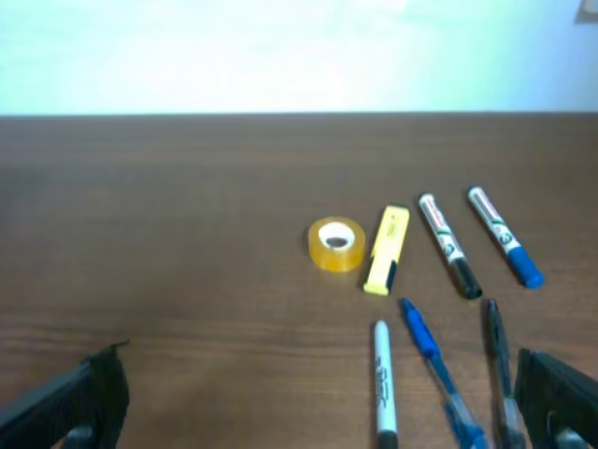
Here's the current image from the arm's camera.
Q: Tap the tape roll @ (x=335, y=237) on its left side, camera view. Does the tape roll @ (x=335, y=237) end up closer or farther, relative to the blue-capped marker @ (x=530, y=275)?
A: closer
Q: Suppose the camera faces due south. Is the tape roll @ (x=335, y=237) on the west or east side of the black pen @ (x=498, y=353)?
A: east
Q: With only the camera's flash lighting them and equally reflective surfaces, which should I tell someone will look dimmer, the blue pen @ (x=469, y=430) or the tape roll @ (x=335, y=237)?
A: the tape roll
